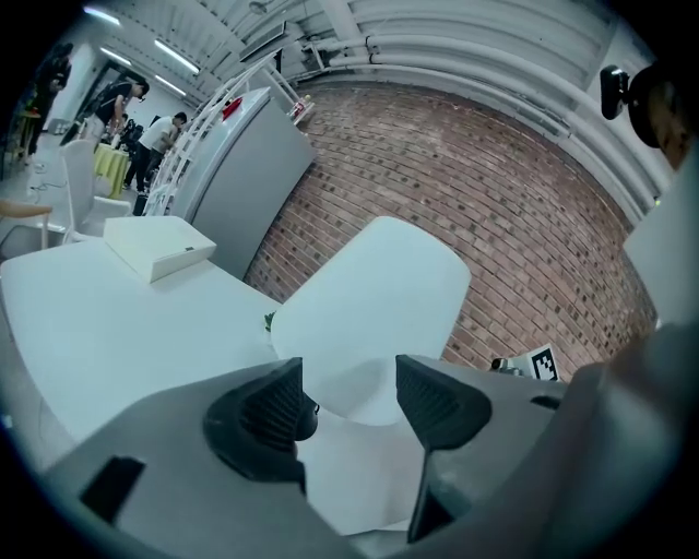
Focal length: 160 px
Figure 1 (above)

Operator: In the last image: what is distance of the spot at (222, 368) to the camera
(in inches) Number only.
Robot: 9.8
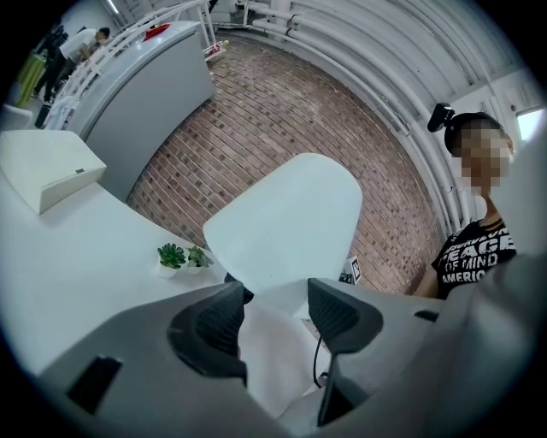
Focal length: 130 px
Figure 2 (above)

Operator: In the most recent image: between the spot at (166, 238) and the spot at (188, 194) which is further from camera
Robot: spot at (188, 194)
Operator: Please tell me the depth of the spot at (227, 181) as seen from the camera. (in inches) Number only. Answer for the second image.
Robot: 31.7
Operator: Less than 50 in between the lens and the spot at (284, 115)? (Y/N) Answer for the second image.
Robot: Y
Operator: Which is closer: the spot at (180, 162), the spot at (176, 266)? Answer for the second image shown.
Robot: spot at (176, 266)
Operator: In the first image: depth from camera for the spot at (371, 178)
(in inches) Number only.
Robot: 36.1
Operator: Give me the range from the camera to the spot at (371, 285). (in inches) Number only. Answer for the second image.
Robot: 37.2
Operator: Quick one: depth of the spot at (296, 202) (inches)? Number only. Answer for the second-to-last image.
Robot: 43.1
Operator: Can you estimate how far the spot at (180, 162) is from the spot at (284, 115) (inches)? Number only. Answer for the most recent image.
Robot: 33.0
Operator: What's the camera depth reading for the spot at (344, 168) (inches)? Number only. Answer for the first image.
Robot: 38.9
